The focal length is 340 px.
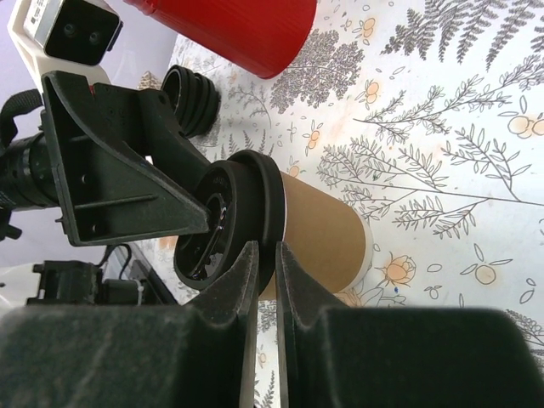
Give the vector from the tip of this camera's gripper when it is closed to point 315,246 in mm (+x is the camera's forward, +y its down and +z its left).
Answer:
(31, 2, -25)

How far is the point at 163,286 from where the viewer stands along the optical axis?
1.581ft

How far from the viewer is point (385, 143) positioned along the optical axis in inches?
8.98

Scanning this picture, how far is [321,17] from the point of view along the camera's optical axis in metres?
0.32

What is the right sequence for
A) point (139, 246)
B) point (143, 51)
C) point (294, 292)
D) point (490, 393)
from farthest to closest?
point (143, 51), point (139, 246), point (294, 292), point (490, 393)

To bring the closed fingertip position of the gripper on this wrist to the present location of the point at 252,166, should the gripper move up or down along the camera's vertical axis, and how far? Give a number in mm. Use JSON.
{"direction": "up", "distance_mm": 41}

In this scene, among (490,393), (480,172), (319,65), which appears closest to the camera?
(490,393)

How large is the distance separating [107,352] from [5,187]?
0.28 meters

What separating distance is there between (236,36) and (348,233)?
0.22m

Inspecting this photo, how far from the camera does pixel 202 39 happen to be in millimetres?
316

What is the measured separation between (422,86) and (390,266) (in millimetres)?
118

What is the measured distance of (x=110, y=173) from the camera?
0.20 m

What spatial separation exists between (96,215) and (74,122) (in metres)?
0.06

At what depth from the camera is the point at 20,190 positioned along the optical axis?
23.7 centimetres

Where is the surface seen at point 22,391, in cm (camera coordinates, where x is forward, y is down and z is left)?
(2.9, 1.6, 2.2)

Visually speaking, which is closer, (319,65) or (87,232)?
(87,232)

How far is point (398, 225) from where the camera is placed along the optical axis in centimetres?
20.8

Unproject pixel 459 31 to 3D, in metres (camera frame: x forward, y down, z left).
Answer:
(0.202, -0.108, -0.114)

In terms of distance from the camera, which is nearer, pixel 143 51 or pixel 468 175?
pixel 468 175

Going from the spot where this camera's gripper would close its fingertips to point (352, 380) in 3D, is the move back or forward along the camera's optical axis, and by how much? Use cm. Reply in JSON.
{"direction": "back", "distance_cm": 11.5}

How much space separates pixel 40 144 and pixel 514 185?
0.29 m

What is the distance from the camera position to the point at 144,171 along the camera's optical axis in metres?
0.18

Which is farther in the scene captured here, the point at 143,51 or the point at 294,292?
the point at 143,51

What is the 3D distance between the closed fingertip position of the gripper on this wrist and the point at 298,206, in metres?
0.03

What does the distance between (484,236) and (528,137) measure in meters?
0.05

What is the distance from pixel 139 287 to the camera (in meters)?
0.51

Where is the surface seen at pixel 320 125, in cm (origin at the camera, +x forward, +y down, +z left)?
(28.5, -7.0, -4.1)
